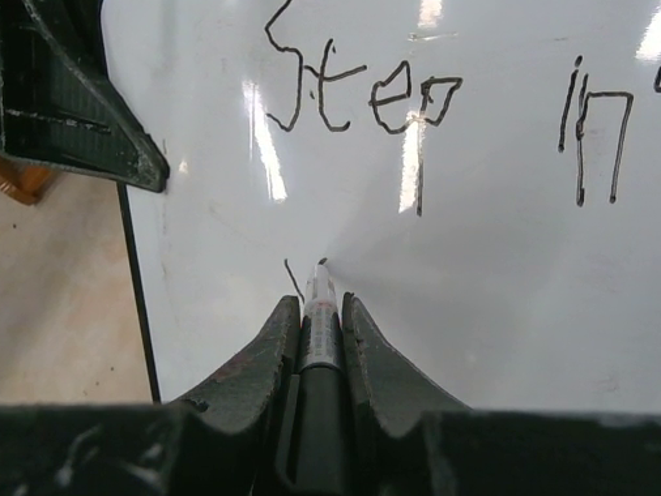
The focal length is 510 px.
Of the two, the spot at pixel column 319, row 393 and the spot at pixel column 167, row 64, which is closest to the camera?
spot at pixel column 319, row 393
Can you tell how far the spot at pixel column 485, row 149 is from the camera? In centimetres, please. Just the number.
18.4
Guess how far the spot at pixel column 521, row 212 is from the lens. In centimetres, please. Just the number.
18.5
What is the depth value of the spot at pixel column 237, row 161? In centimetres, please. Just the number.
22.8
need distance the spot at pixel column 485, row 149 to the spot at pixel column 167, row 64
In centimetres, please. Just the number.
14.4
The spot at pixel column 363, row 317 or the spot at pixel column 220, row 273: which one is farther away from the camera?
spot at pixel column 220, row 273
